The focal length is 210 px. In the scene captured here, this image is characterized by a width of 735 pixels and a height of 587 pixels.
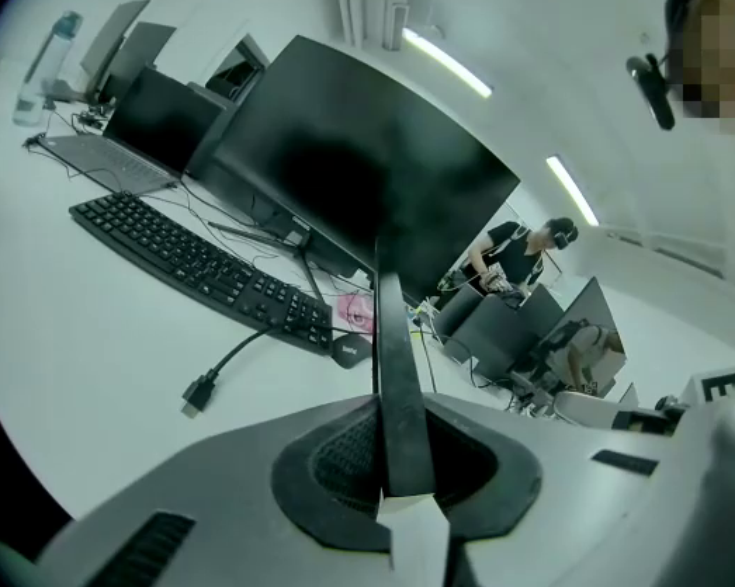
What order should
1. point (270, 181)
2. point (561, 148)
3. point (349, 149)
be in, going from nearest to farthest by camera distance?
point (349, 149) → point (270, 181) → point (561, 148)

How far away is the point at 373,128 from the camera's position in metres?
0.340

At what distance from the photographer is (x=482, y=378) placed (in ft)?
2.056

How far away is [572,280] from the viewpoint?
8.623 ft

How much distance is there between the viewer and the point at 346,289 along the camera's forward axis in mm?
554

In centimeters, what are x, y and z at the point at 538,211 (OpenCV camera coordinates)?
(256.3, -126.7, 246.0)

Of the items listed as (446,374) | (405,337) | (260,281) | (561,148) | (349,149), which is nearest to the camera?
(405,337)

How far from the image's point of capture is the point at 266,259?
423 mm

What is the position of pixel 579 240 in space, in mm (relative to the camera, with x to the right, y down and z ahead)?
(3561, -910, 2485)

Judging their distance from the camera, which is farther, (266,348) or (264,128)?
(264,128)

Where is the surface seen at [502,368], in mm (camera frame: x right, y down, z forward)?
(459, 264, 617)

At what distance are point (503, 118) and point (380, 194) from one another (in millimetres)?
3362

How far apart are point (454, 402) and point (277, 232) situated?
541 millimetres

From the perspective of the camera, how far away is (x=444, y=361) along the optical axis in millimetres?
578

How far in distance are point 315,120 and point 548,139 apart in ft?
11.754

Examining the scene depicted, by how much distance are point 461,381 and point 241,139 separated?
809 mm

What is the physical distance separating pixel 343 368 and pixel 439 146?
1.396 ft

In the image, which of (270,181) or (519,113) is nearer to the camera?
(270,181)

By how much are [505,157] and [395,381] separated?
11.438 feet

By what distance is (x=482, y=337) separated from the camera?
588mm

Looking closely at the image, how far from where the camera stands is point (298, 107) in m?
0.341

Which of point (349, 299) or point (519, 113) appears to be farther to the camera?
point (519, 113)

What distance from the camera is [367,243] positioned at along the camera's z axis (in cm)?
41.5
